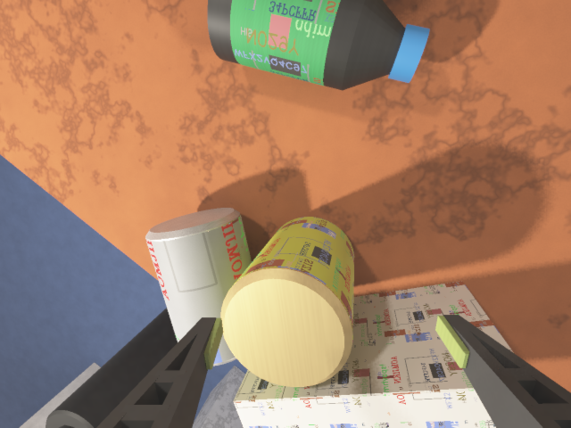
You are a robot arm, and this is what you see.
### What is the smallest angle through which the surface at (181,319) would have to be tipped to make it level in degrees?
14

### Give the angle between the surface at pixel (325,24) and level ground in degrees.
3

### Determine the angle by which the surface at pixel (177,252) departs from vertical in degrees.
82

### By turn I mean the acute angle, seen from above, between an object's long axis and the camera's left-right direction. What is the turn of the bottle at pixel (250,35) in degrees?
15

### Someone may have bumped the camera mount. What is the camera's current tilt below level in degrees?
70

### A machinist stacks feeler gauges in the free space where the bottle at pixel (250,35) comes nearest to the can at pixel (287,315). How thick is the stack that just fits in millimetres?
97

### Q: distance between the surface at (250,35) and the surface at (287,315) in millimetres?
163

